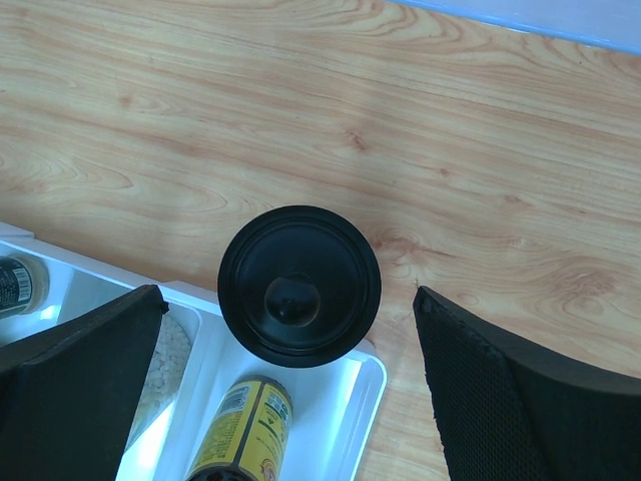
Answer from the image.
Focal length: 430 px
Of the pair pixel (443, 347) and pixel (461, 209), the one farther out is pixel (461, 209).
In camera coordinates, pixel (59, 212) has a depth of 27 cm.
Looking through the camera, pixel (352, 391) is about 27 cm away.
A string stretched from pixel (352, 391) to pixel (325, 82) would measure 19 cm.
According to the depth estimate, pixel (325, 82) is 27 cm from the camera.
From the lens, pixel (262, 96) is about 27 cm away.
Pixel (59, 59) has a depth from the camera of 27 cm.
